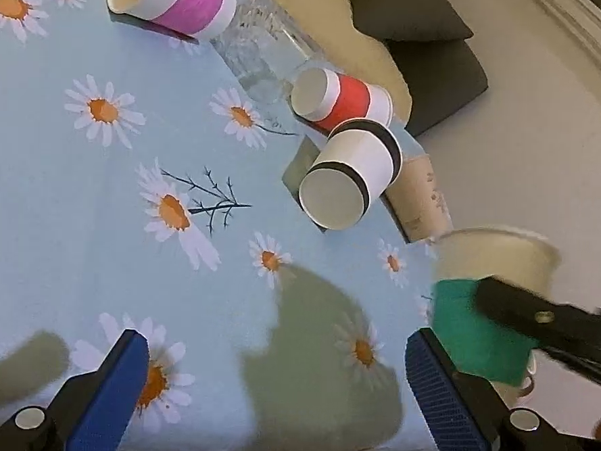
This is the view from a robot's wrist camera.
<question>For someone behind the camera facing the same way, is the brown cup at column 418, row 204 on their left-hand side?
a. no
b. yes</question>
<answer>a</answer>
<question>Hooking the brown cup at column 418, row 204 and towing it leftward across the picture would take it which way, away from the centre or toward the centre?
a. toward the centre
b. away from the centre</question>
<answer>a</answer>
